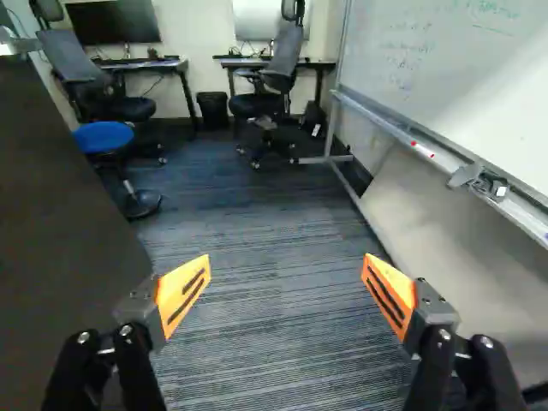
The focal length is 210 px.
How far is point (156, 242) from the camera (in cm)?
129.5
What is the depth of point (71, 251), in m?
0.594
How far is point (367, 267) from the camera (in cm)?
17.5
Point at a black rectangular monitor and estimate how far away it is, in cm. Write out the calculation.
Position in the image: (113, 21)
Endpoints: (73, 24), (156, 20)
Apparent size = sqrt((156 - 73)^2 + (24 - 20)^2) = 83 px
Actual size ≈ 82.3 cm
Depth = focal length * actual size / apparent size = 210 * 82.3 / 83 = 208.2 cm
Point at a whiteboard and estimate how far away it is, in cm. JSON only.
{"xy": [459, 66], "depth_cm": 66.9}
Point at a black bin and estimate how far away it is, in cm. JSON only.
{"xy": [211, 102], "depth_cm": 255.6}
